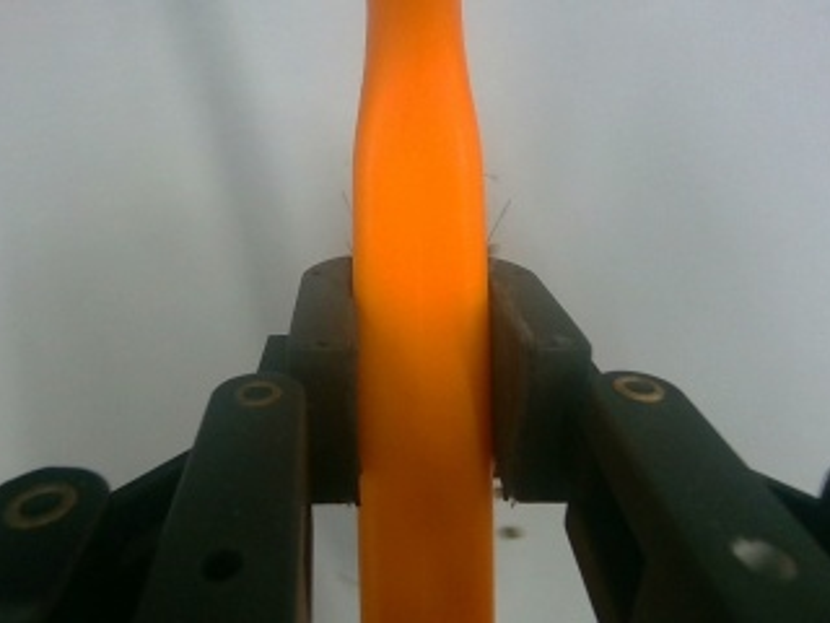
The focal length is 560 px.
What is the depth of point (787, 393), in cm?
20.8
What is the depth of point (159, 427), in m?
0.187
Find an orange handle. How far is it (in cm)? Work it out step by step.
Position in the image: (421, 253)
Endpoints: (360, 313), (487, 310)
Apparent span = √((487 - 360)² + (313 - 310)²) = 127 px
Physical span ≈ 2.0 cm
Depth = focal length × physical span / apparent span = 560 × 2.0 / 127 = 8.8 cm
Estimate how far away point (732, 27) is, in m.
0.230
